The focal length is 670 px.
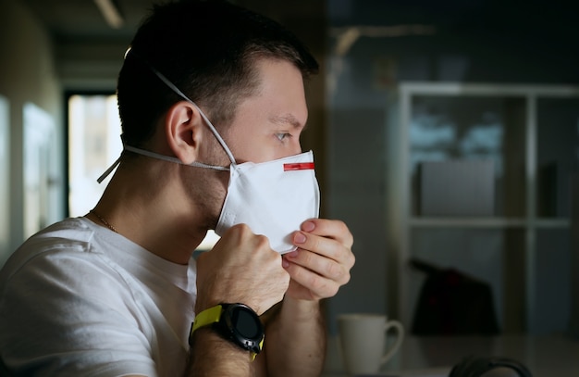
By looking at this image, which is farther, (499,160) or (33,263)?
(499,160)

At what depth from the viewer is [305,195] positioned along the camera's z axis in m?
1.05

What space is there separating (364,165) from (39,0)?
83.0 inches

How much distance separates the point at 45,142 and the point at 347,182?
1722 millimetres

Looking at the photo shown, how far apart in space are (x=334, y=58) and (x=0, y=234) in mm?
1956

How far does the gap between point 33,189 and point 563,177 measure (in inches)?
108

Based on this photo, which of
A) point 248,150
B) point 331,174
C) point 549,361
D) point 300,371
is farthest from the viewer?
point 331,174

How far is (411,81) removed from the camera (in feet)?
12.4

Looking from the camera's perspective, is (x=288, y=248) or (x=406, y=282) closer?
(x=288, y=248)

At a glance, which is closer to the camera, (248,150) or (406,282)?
(248,150)

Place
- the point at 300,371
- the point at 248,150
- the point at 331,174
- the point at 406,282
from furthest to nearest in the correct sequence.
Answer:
the point at 331,174 → the point at 406,282 → the point at 300,371 → the point at 248,150

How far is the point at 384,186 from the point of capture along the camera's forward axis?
12.2 feet

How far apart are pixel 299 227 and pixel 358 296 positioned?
2.73m

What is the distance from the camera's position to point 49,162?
12.7 ft

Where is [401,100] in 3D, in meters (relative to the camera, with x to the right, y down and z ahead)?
(0.50, -0.39, 2.98)

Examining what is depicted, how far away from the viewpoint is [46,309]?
775mm

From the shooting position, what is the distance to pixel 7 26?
3365mm

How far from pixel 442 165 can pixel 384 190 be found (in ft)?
2.57

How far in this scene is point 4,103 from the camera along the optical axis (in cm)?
319

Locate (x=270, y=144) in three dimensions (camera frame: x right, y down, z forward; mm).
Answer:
(-29, -66, 1013)

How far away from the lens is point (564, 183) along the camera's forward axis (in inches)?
129

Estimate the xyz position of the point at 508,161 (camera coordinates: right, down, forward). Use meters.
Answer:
(1.22, -0.15, 3.72)

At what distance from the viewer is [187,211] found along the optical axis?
994mm
